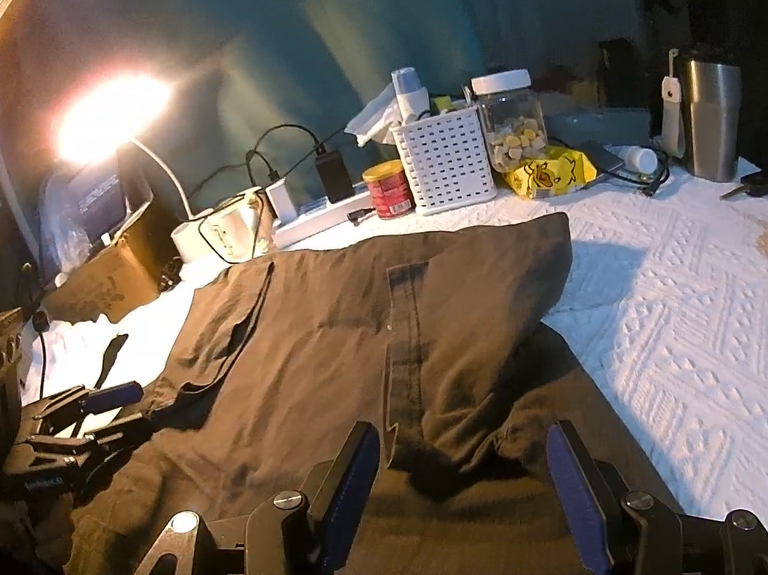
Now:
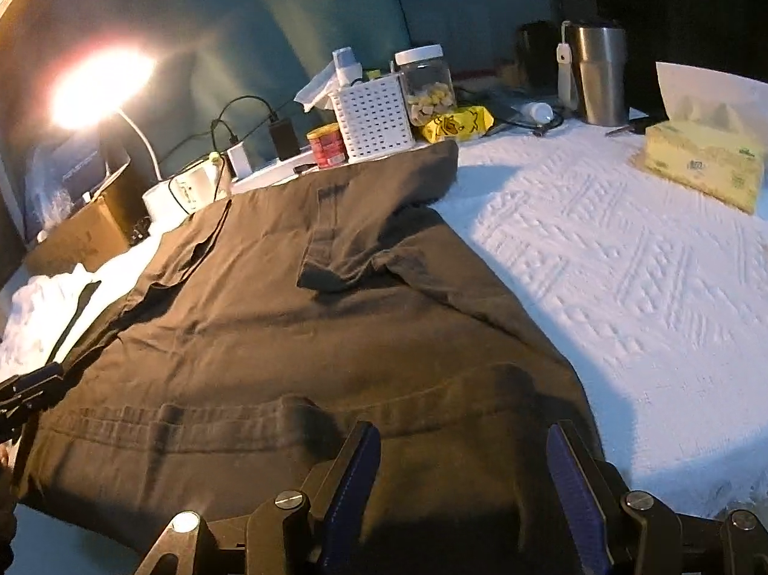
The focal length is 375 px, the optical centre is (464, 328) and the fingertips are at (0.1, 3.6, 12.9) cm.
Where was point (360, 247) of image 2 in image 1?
[465, 395]
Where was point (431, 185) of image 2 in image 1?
[550, 294]
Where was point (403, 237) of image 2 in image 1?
[525, 384]
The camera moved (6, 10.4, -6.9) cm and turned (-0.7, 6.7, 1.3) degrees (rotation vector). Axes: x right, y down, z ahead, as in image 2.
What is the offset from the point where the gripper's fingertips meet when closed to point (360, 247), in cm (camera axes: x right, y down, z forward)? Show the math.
Same point in image 1: (465, 395)
Lens distortion: small
Without the rotation = (465, 395) rotated by (0.7, -6.7, -1.3) degrees = (422, 391)
Parallax in y = 391 − 247 = 144 px
Pixels from centre = 391 − 328 = 63 px
Depth = (focal length × move down − pixels from centre × move ahead) ÷ parallax = (375 × 10.4 − 63 × (-6.9)) ÷ 144 = (3900 − (-434.7)) ÷ 144 = 4334.7 ÷ 144 = 30.1 cm
Right of the camera ≈ -8.7 cm
Down from the camera ≈ -6.8 cm
From the fingertips = (right, down, depth) − fingertips = (-8.7, -6.8, 30.1) − (0.1, 3.6, 12.9) = (-8.8, -10.4, 17.2) cm
Is that point where the fingertips would close? no
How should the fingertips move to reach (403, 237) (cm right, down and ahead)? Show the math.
Same point in image 1: (525, 384)
Lens distortion: small
Without the rotation = (525, 384) rotated by (0.7, -6.7, -1.3) degrees = (482, 378)
Parallax in y = 378 − 237 = 141 px
Pixels from centre = 378 − 328 = 50 px
Depth = (focal length × move down − pixels from centre × move ahead) ÷ parallax = (375 × 10.4 − 50 × (-6.9)) ÷ 141 = (3900 − (-345)) ÷ 141 = 4245 ÷ 141 = 30.1 cm
Right of the camera ≈ -5.0 cm
Down from the camera ≈ -7.5 cm
From the fingertips = (right, down, depth) − fingertips = (-5.0, -7.5, 30.1) − (0.1, 3.6, 12.9) = (-5.1, -11.1, 17.2) cm
Is that point where the fingertips would close? no
